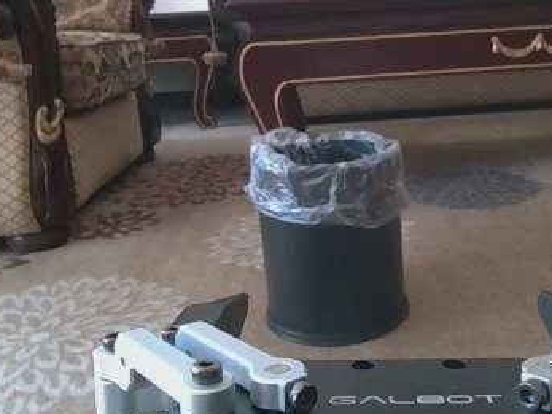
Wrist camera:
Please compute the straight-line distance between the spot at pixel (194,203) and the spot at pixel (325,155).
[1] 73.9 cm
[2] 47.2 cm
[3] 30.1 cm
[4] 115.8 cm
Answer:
1
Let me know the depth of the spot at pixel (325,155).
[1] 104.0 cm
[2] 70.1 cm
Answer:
1
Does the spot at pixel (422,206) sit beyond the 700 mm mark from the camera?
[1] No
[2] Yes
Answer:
2
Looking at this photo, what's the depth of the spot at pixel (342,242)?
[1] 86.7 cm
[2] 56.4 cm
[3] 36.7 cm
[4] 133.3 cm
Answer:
1
